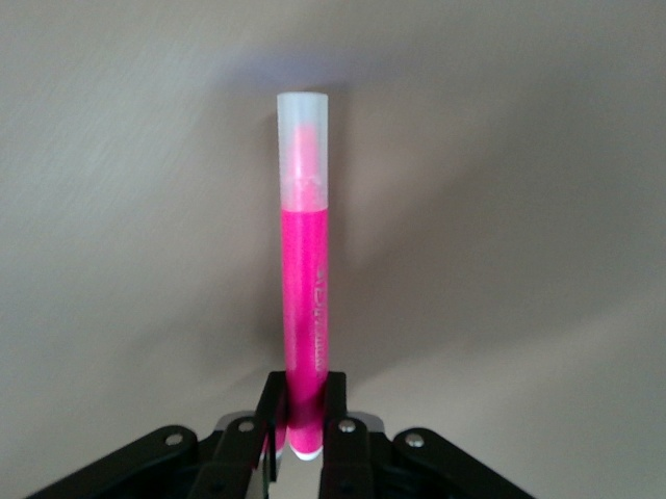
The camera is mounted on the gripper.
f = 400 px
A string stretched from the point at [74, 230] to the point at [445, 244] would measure 14 cm.
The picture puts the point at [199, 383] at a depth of 17 cm.
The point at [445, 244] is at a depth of 16 cm.
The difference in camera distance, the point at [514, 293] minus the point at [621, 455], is -4 cm.
